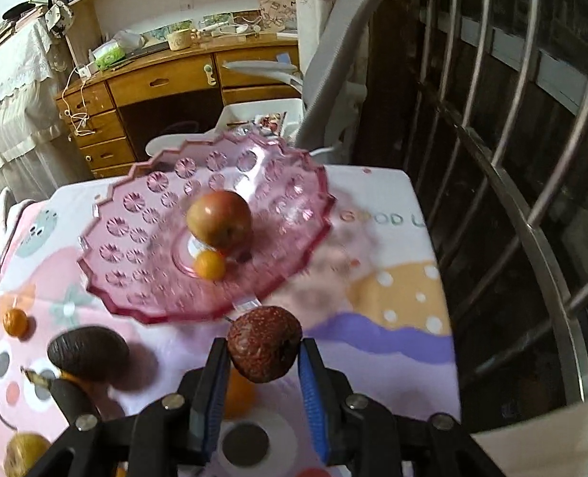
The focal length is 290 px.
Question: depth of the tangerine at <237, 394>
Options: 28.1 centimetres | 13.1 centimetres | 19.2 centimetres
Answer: 19.2 centimetres

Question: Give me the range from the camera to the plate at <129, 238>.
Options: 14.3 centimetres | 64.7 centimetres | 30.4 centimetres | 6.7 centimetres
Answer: 30.4 centimetres

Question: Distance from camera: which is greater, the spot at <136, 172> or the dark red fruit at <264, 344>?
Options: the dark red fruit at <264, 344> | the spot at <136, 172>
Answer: the spot at <136, 172>

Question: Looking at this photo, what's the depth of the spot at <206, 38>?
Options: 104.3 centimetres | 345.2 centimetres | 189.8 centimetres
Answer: 104.3 centimetres

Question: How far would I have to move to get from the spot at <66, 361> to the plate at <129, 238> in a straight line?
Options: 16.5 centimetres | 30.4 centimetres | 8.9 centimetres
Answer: 16.5 centimetres

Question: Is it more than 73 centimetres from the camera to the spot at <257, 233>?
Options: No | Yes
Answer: No

